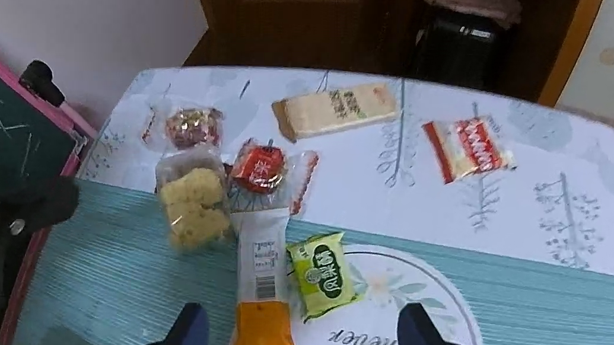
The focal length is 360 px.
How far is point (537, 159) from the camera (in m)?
0.318
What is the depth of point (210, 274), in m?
0.306
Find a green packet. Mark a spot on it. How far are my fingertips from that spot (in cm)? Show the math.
Where the fingertips would meet: at (306, 313), depth: about 12.9 cm
Green packet: at (320, 264), depth: about 28.1 cm
Forward = object depth - fingertip depth = 28.1 - 12.9 = 15.2 cm
Right of the fingertips: about 1.2 cm
Down from the fingertips: about 0.3 cm
Straight-line distance = sqrt(forward^2 + right^2 + down^2) = sqrt(15.2^2 + 1.2^2 + 0.3^2) = 15.3 cm
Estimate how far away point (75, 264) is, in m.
0.328
